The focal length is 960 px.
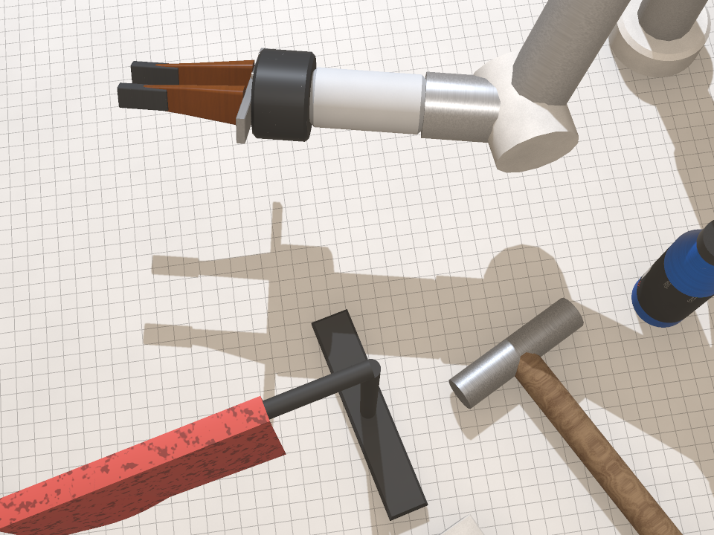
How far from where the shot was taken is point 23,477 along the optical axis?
71.6cm

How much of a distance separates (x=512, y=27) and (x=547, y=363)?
0.30 m

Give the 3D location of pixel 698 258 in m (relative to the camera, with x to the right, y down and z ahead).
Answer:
(0.228, -0.006, 0.640)

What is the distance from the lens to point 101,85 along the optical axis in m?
0.82

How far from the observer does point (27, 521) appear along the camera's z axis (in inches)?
21.71

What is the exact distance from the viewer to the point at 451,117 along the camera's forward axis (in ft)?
2.15

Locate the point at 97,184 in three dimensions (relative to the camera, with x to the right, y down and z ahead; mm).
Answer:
(-213, -68, 789)

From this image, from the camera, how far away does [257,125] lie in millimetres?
656

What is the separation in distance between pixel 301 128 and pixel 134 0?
283 mm

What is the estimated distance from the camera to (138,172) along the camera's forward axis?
79.3cm

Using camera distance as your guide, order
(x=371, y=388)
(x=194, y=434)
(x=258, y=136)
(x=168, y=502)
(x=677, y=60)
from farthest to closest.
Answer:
1. (x=677, y=60)
2. (x=168, y=502)
3. (x=258, y=136)
4. (x=371, y=388)
5. (x=194, y=434)

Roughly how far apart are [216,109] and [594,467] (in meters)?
0.37

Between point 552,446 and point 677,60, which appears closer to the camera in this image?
point 552,446

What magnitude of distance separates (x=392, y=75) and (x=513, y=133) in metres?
0.09

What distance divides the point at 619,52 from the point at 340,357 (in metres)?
0.35

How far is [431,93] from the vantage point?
2.148 feet

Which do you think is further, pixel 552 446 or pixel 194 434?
pixel 552 446

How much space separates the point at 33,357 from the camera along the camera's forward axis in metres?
0.74

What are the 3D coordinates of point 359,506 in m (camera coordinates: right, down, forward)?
(0.002, 0.177, 0.710)

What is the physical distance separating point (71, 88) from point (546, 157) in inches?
16.08

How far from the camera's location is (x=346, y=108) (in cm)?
65.9

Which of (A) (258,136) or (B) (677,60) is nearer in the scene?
(A) (258,136)

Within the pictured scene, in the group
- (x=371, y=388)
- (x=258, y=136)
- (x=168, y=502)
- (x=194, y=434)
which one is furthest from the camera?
(x=168, y=502)
